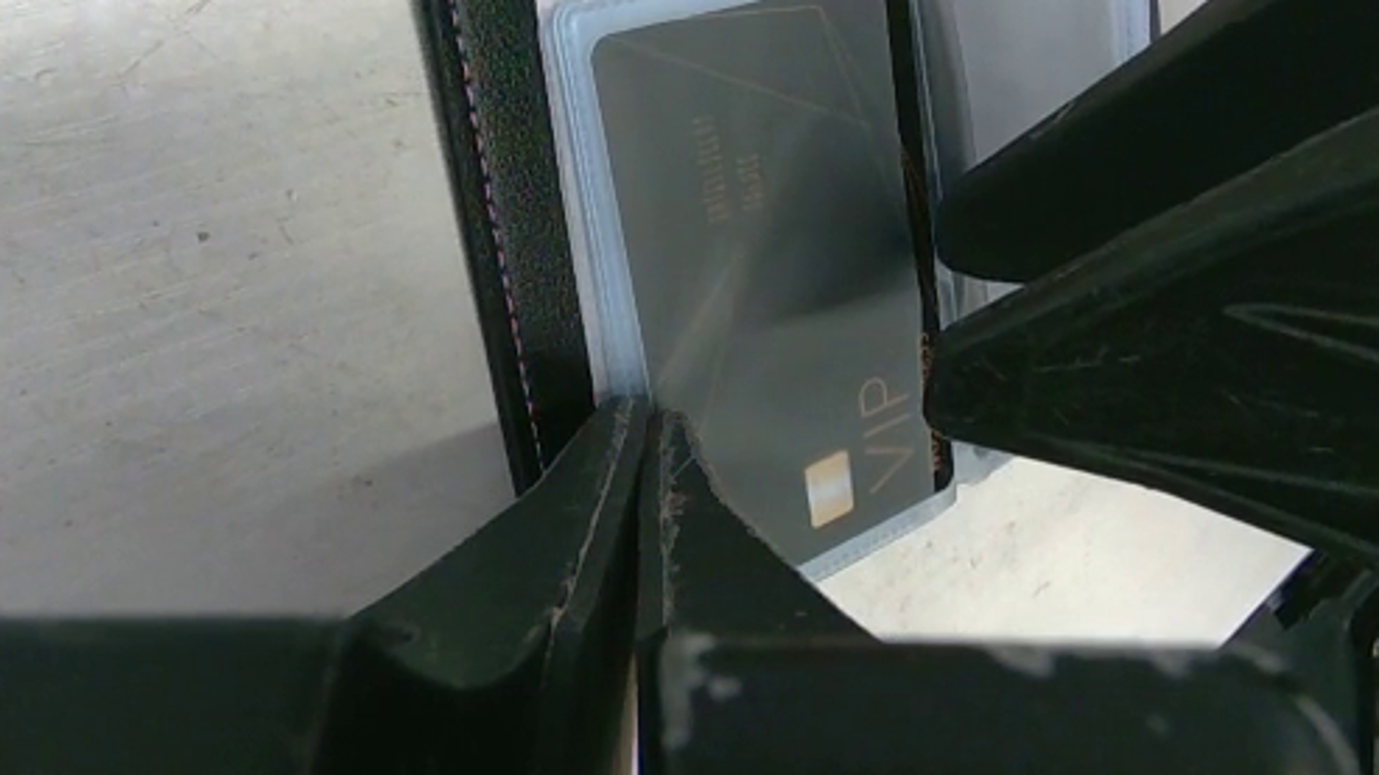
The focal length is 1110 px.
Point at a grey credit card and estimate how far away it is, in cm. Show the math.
Location: (759, 158)
Endpoints: (743, 6), (840, 543)
Size in the image = √((840 − 743)² + (543 − 6)²) = 546 px
Actual size ≈ 8.5 cm
Depth = focal length × actual size / size in the image = 1110 × 8.5 / 546 = 17.3 cm
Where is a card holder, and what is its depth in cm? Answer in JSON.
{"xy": [983, 4], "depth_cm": 18.8}
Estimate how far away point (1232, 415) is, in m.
0.121
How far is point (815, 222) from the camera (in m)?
0.166
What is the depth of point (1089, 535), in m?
0.241
